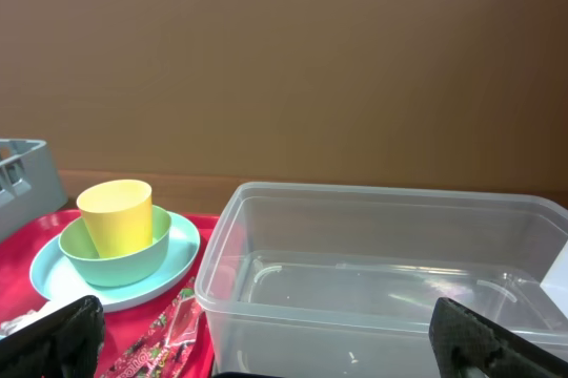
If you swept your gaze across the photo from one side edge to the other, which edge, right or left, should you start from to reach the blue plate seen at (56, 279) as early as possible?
left
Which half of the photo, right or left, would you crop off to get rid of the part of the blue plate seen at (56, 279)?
left
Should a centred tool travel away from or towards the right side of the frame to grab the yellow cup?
away from
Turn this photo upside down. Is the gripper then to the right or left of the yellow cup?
left
